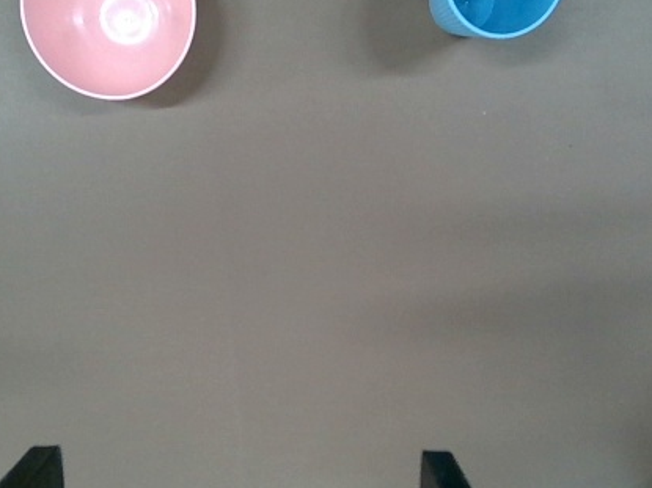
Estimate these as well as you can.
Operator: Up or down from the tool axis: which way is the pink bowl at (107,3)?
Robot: up
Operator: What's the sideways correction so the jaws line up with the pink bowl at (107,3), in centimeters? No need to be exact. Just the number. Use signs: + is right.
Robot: -14
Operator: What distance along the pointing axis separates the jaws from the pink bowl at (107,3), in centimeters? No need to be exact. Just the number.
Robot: 37
